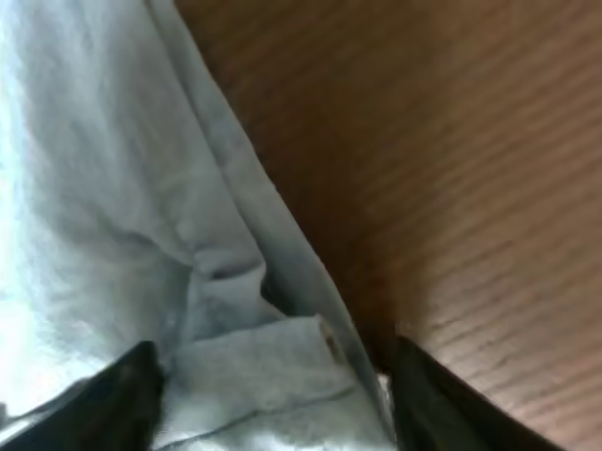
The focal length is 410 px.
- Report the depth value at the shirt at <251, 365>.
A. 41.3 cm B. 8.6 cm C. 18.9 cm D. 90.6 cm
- B
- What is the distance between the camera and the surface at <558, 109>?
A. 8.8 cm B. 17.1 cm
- A
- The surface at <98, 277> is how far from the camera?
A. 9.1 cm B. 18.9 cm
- A
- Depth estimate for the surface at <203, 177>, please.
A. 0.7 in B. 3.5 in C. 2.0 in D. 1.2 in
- B
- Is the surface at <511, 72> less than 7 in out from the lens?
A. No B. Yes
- B
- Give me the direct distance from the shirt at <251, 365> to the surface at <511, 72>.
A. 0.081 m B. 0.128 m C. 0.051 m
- A
